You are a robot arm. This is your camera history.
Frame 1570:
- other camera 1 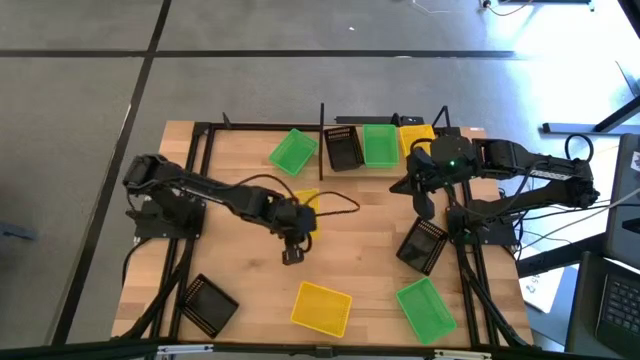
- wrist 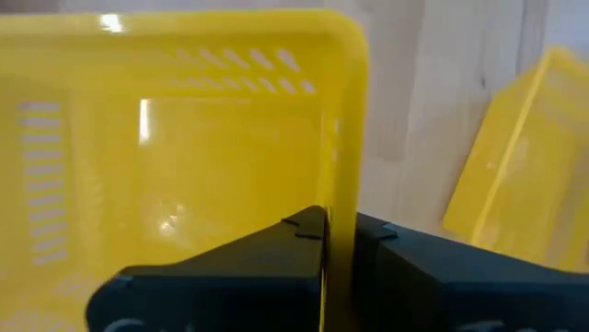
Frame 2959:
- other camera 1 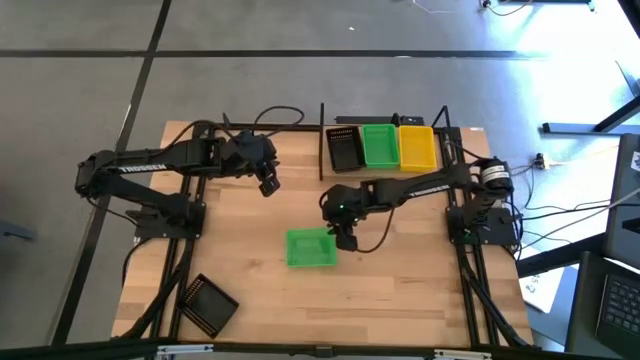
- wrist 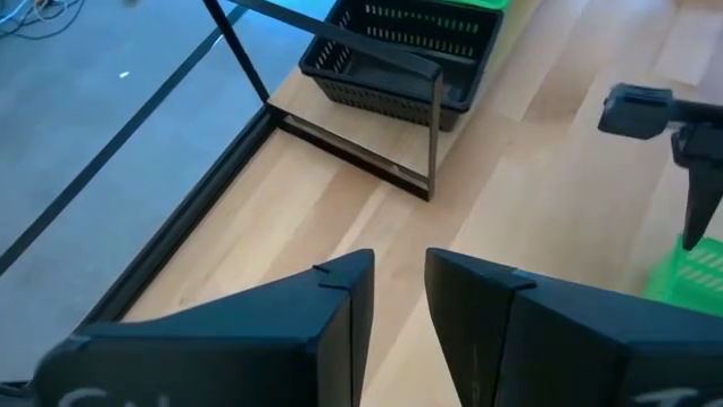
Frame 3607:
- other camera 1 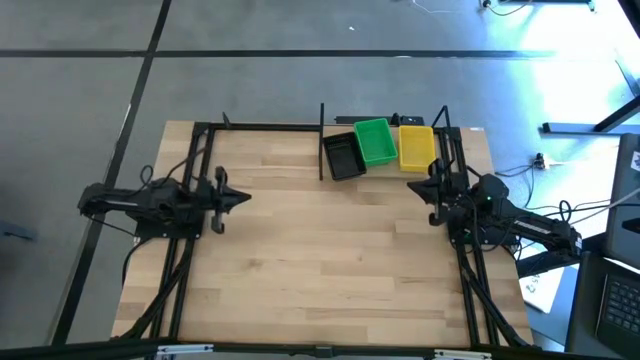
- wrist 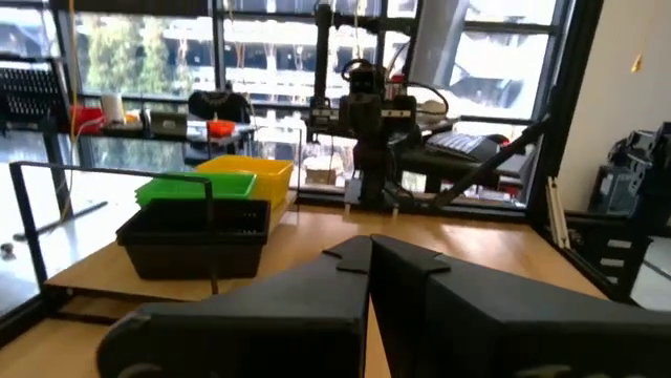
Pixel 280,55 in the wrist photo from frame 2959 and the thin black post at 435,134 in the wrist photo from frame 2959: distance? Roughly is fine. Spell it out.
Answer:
One hundred forty-eight centimetres
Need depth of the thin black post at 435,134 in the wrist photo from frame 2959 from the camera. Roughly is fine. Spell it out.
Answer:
Twenty-eight centimetres
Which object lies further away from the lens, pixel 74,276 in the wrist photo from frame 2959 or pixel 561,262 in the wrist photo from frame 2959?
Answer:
Pixel 74,276 in the wrist photo from frame 2959
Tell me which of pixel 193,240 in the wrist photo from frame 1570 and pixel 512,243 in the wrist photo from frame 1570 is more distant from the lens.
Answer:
Pixel 512,243 in the wrist photo from frame 1570
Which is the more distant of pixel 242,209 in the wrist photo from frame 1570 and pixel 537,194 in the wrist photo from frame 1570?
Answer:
Pixel 537,194 in the wrist photo from frame 1570
